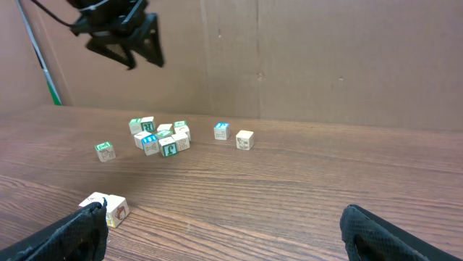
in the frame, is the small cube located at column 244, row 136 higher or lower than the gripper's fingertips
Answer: Higher.
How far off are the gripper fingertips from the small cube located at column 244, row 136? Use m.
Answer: 0.399m.
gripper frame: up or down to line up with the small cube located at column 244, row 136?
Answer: Down.
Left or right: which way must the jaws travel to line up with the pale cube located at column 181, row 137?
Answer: Left.
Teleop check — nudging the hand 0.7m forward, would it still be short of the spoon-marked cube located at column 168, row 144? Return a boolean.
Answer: False
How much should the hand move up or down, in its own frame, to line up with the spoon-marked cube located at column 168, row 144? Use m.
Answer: 0.163m down.
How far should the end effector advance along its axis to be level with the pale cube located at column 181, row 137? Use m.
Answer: 0.387m.
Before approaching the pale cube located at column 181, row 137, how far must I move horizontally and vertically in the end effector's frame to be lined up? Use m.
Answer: 0.108m left; 0.157m down.
